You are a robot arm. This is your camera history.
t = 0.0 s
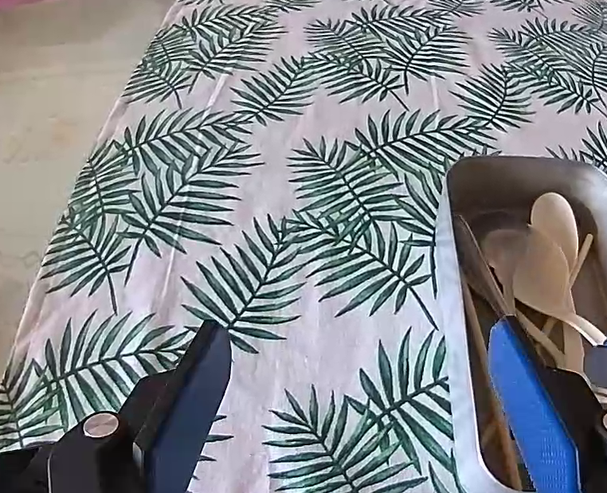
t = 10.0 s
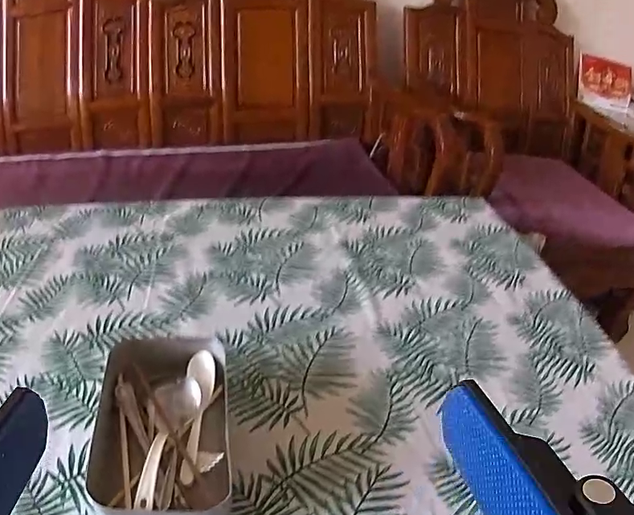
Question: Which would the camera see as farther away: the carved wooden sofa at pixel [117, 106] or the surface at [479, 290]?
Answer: the carved wooden sofa at pixel [117, 106]

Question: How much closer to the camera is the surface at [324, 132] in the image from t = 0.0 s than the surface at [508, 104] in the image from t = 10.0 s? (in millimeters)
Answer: 1198 millimeters

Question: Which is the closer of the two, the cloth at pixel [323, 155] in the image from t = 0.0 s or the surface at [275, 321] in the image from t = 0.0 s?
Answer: the surface at [275, 321] in the image from t = 0.0 s

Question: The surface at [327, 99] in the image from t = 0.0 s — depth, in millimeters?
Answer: 425 millimeters

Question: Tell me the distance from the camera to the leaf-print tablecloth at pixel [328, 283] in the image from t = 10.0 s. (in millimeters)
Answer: 711 millimeters

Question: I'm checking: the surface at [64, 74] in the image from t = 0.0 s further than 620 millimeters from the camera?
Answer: no

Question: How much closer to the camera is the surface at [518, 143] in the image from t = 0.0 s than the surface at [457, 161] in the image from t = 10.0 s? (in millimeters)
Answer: 755 millimeters

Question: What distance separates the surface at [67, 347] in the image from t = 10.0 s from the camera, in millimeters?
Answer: 540 millimeters

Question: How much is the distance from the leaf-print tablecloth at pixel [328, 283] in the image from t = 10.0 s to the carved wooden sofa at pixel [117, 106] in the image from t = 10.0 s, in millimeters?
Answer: 1027 millimeters

